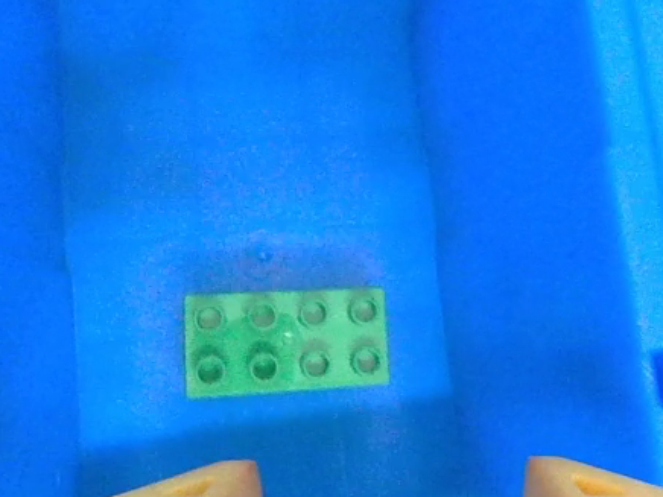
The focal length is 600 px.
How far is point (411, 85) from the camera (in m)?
0.23
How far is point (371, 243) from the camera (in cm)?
21.7
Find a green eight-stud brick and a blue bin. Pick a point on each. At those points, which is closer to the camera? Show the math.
Green eight-stud brick: at (286, 344), depth ≈ 18.7 cm
Blue bin: at (526, 207), depth ≈ 15.5 cm
Comparison: 15.5 < 18.7
Closer to the camera: blue bin
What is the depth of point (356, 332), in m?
0.19
